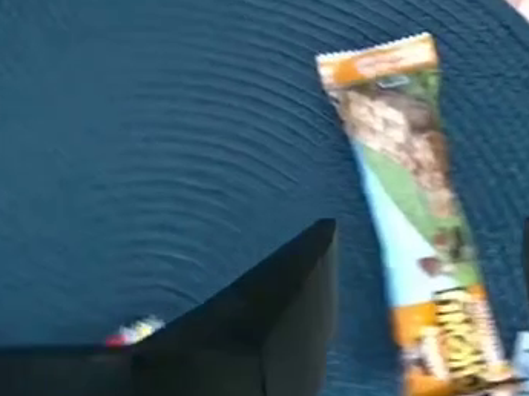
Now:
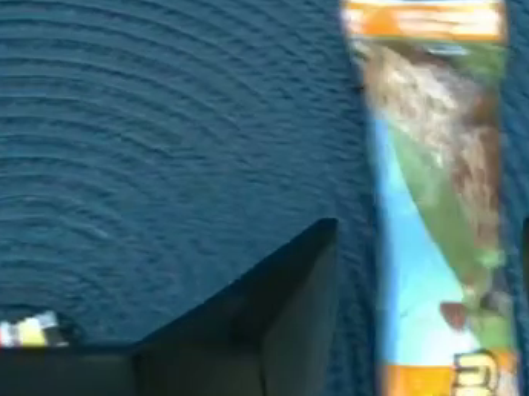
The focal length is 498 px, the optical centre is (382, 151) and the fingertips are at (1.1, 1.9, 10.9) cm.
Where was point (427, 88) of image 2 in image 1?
[382, 113]
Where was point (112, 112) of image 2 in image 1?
[172, 168]
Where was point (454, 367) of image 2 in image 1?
[436, 301]
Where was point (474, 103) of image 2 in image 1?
[419, 116]
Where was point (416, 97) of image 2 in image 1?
[376, 121]
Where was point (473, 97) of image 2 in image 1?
[417, 112]
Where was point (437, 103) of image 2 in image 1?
[391, 122]
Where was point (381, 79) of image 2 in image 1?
[350, 114]
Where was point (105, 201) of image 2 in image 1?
[176, 233]
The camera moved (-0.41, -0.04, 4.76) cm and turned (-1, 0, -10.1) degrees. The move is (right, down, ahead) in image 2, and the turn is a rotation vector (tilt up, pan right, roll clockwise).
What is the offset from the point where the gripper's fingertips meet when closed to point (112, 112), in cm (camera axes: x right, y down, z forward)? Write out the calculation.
Same point in image 1: (172, 168)
Lens distortion: small
With the camera's turn undone = (172, 168) rotated by (1, 0, 10.1) degrees = (173, 122)
Disparity in x = 173 - 112 = 61 px
Pixels from centre = 173 - 382 = -209 px
Depth = (focal length * move right - pixels from centre * move ahead) / disparity = (498 * (-0.41) - (-209) * 4.76) / 61 = (-204.18 - (-994.84)) / 61 = 790.66 / 61 = 13.0 cm
Right of the camera = (x - centre x) * depth / focal length = (112 - 382) * 13.0 / 498 = -7.0 cm
Down from the camera = (y - centre y) * depth / focal length = (112 - 151) * 13.0 / 498 = -1.0 cm
Offset = (right, down, depth) - fingertips = (-7.0, -1.0, 13.0) - (1.1, 1.9, 10.9) = (-8.1, -2.9, 2.1) cm
Would the fingertips close on that exact spot? no
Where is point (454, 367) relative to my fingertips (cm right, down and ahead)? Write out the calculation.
Same point in image 1: (436, 301)
Lens distortion: small
With the camera's turn undone = (436, 301) rotated by (1, 0, 10.1) degrees = (409, 299)
Disparity in y = 299 - 367 = -68 px
Pixels from centre = 299 - 151 = 148 px
Depth = (focal length * move down - pixels from centre * move ahead) / disparity = (498 * (-0.04) - 148 * 4.76) / (-68) = (-19.92 - 704.48) / (-68) = -724.4 / (-68) = 10.7 cm
Right of the camera = (x - centre x) * depth / focal length = (454 - 382) * 10.7 / 498 = 1.5 cm
Down from the camera = (y - centre y) * depth / focal length = (367 - 151) * 10.7 / 498 = 4.6 cm
Offset = (right, down, depth) - fingertips = (1.5, 4.6, 10.7) - (1.1, 1.9, 10.9) = (0.4, 2.7, -0.2) cm
Would the fingertips close on that exact spot? no
